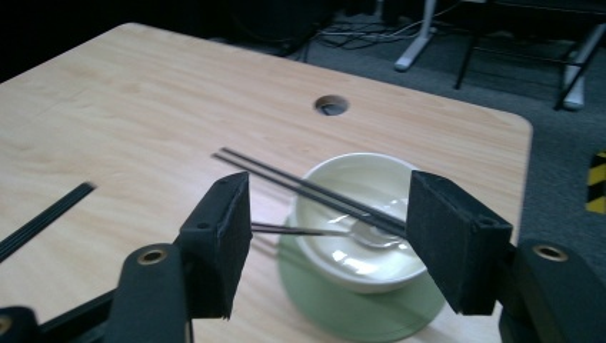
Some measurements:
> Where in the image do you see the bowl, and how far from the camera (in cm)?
(352,180), 29.1 cm
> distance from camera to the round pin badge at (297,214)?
There isn't a round pin badge in this view.
